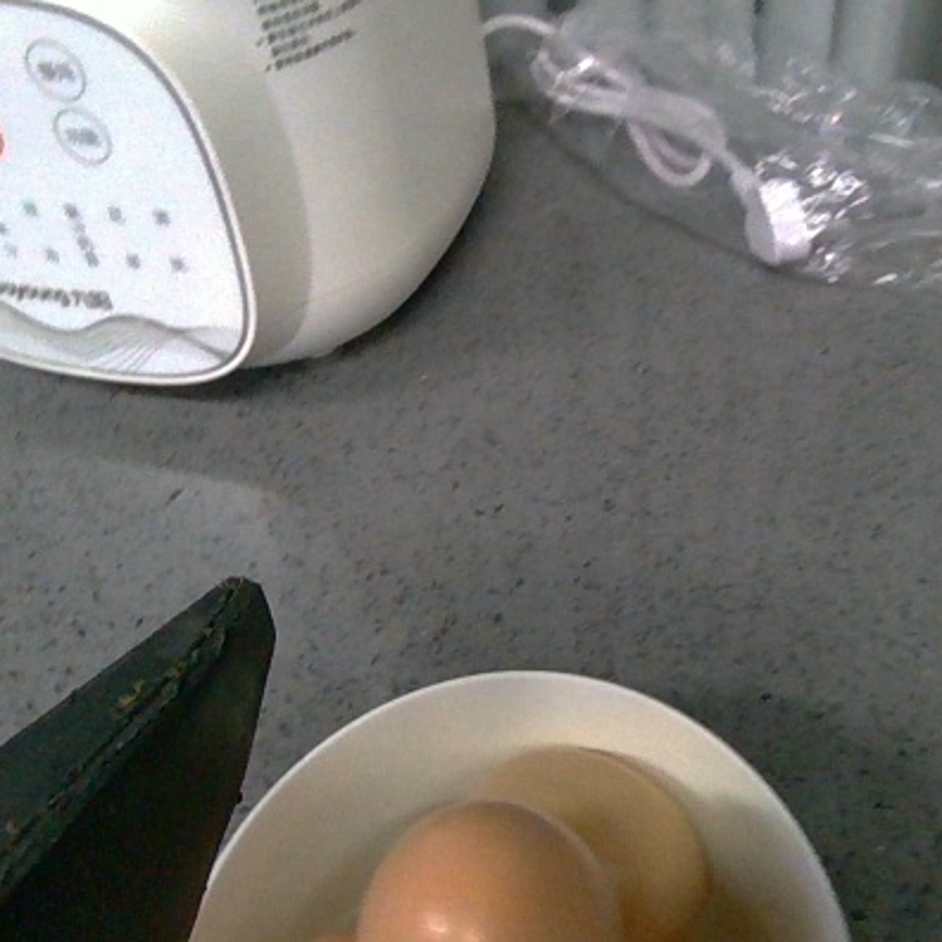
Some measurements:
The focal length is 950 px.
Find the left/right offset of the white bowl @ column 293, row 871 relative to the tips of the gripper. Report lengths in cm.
left: 6.1 cm

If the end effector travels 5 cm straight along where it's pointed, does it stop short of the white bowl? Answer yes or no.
no

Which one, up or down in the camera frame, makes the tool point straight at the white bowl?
down

